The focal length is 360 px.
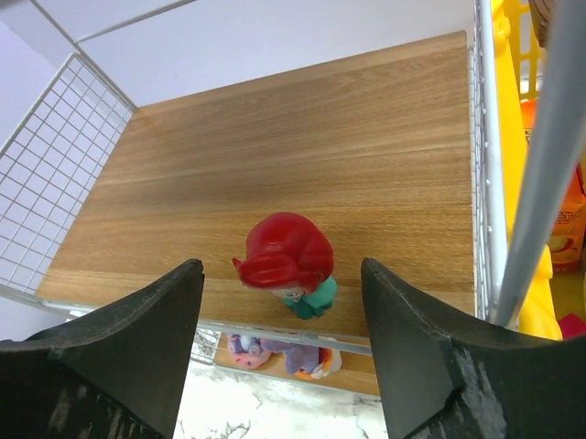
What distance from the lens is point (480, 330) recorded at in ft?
0.248

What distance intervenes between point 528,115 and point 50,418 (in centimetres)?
35.2

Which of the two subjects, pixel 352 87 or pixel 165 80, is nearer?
pixel 352 87

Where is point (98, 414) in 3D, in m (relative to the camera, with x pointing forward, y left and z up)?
(0.071, 0.039, -0.039)

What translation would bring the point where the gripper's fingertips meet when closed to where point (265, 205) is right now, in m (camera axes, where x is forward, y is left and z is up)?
(0.061, 0.012, 0.029)

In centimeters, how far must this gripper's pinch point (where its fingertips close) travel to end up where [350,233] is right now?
4.5

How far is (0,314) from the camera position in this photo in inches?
21.66

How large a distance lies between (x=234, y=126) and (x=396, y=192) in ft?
0.448

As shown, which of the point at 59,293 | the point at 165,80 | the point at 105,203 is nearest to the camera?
the point at 59,293

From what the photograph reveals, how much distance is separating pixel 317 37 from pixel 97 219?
1.316 ft

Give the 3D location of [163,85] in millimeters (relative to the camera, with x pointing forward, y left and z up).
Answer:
(640, 237, 244)

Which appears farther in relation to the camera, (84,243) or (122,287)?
(84,243)

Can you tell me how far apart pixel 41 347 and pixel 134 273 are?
0.174 meters

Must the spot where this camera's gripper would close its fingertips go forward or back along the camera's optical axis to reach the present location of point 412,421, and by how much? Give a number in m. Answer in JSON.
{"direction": "back", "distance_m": 0.063}

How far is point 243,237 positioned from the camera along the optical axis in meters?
0.205

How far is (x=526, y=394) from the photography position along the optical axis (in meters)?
0.048

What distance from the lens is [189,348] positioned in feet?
0.423

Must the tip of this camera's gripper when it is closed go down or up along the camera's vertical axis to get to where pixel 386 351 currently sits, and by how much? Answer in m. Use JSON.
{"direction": "down", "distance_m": 0.020}

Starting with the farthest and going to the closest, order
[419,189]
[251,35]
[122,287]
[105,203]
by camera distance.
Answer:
[251,35] > [105,203] > [122,287] > [419,189]

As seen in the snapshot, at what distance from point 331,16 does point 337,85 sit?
313 millimetres

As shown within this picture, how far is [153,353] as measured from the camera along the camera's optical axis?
0.097 meters

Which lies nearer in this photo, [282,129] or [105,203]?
[282,129]

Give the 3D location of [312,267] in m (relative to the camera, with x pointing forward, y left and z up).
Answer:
(0.135, -0.006, -0.017)

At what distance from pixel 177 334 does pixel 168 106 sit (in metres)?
0.257

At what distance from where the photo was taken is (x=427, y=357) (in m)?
0.075

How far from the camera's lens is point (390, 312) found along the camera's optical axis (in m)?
0.103

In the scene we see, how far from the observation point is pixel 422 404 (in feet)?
0.257
